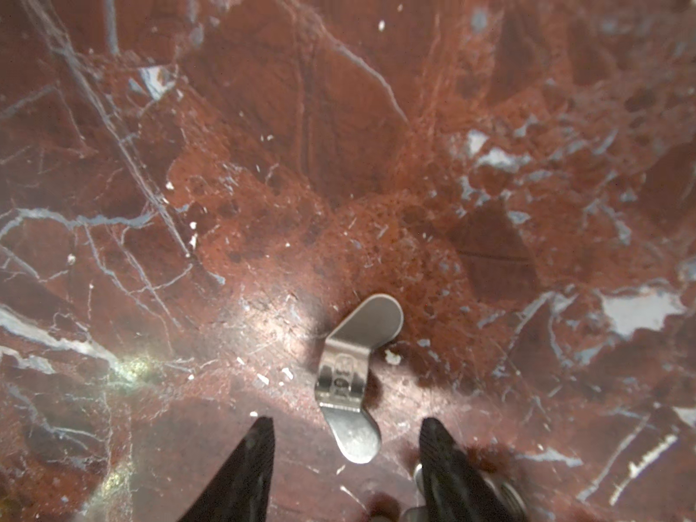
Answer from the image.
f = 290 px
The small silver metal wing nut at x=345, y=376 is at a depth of 0.09 m.
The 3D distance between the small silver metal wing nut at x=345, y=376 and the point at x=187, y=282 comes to 0.07 m.
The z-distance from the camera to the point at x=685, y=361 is 0.09 m.
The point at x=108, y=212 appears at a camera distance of 0.11 m.
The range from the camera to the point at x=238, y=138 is 0.10 m.
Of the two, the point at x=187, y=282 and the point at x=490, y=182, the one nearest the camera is the point at x=490, y=182.
